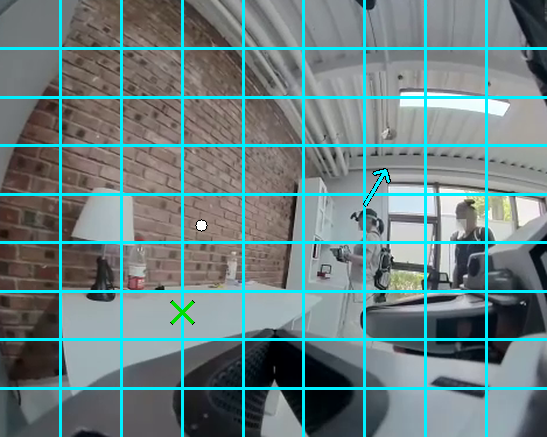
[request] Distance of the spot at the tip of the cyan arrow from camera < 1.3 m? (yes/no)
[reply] no
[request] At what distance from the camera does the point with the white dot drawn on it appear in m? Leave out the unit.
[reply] 0.97
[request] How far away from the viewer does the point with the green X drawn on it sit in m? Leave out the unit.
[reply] 0.48
